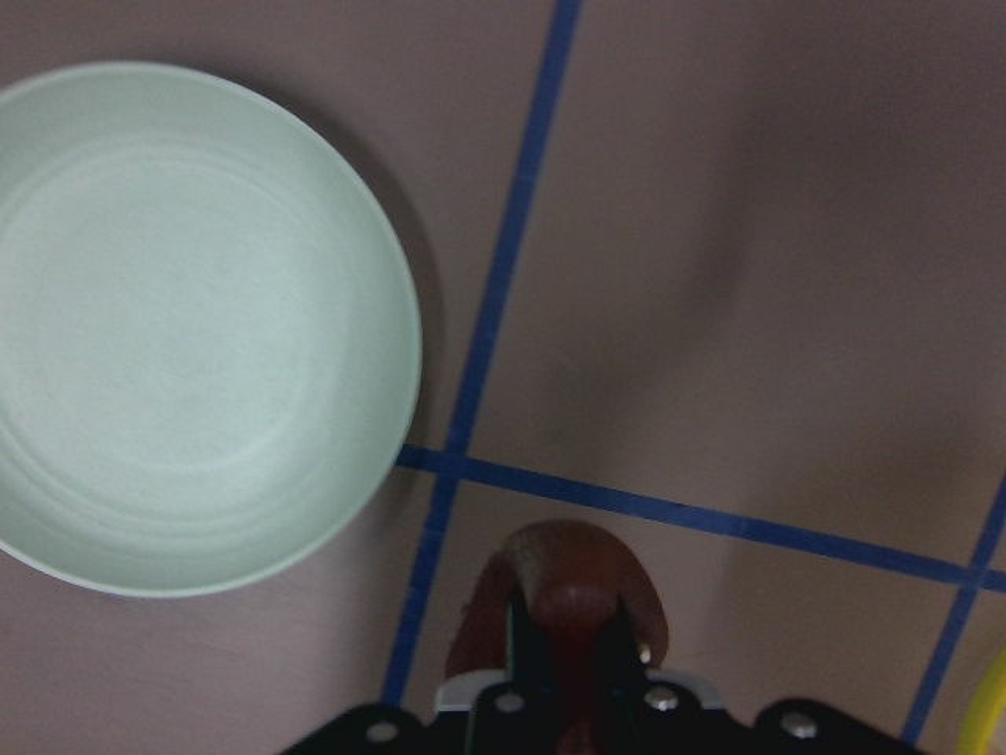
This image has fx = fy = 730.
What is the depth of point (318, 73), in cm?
27.8
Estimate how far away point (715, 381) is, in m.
0.307
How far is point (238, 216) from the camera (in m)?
0.284
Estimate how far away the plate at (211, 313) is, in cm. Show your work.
True size ≈ 19.4 cm
Edge pixels: (210, 76), (210, 590)
Size in pixels = 590 − 76 = 514 px
Depth = focal length × true size ÷ size in pixels = 730 × 19.4 ÷ 514 = 27.6 cm
